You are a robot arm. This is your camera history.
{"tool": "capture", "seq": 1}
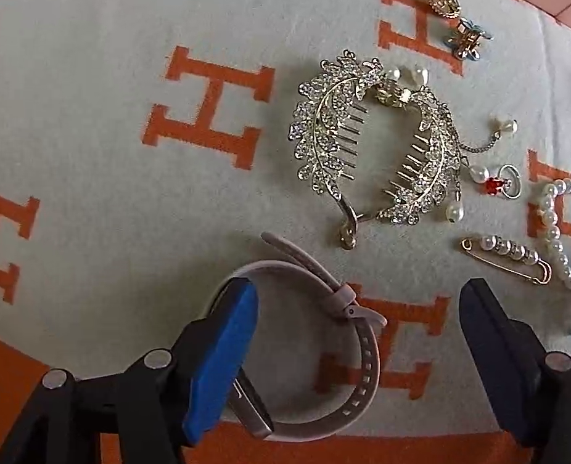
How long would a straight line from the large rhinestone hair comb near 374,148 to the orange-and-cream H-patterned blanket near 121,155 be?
10.2 cm.
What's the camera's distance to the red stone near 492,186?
14.9 cm.
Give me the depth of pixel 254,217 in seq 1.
14.1 cm.
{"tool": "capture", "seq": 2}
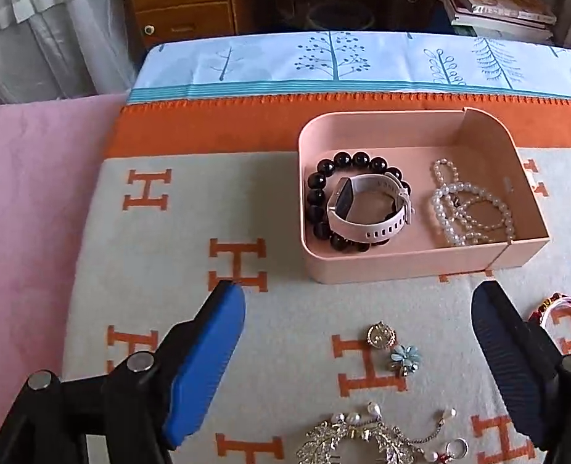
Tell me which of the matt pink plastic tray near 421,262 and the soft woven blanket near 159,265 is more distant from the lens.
The soft woven blanket.
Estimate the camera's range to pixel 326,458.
21.6 cm.
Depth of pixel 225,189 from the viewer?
32.4 cm.
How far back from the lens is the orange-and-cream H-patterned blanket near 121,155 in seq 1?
13.8 cm.
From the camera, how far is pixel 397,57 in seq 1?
15.4 cm.
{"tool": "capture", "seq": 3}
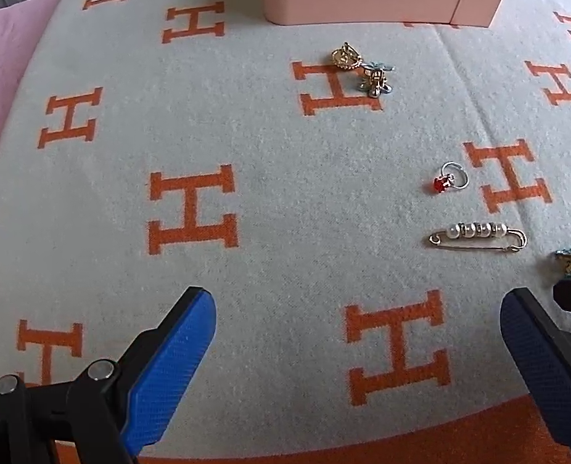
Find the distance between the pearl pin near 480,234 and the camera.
17.1 cm.
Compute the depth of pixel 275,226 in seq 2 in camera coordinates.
30.3 cm.
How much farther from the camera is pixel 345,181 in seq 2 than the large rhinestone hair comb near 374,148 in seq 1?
13.5 cm.
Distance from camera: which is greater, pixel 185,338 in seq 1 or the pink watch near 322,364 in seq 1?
The pink watch near 322,364 in seq 1.
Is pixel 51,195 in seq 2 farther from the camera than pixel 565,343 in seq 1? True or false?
True.
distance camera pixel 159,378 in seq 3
8.5 cm.
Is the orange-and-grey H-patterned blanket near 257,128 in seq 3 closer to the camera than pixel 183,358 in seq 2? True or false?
False.
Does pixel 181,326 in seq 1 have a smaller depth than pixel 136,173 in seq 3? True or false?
True.
